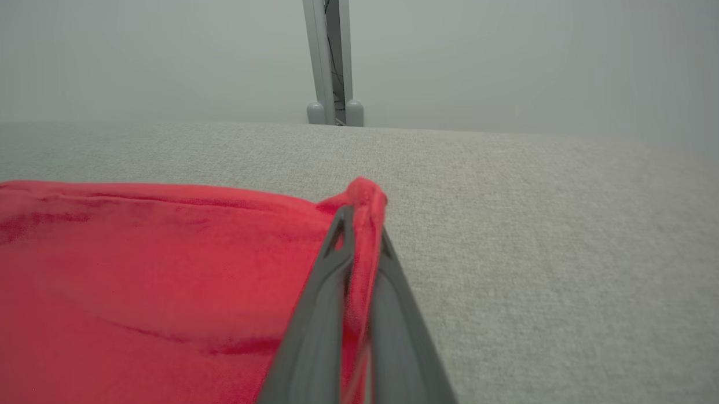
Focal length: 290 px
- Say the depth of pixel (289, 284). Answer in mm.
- The camera is 138 mm from pixel (289, 284).
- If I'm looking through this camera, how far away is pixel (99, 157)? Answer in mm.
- Pixel (99, 157) sits about 268 mm away.
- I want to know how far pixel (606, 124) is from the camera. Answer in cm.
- Around 54.9 cm.
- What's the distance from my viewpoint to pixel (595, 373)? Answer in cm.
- Roughly 11.2 cm.
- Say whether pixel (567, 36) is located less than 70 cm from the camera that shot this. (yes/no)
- yes
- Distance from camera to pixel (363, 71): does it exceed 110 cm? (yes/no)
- no
